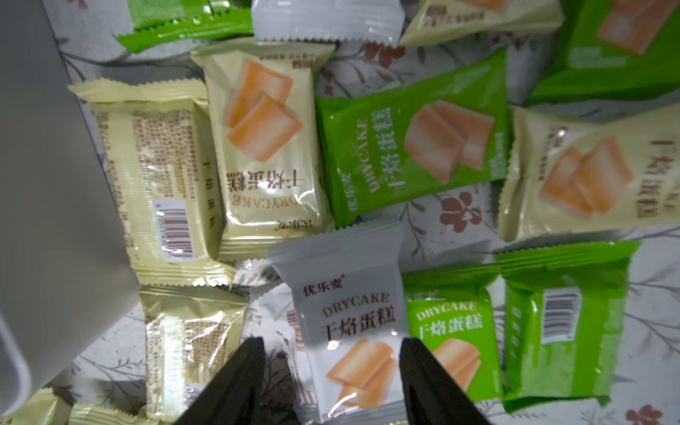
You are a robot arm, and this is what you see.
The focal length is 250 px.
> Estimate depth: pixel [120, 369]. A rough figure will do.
About 6 inches
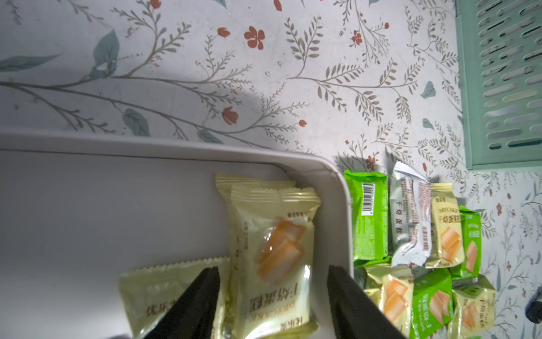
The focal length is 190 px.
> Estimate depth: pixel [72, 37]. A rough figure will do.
About 4 inches
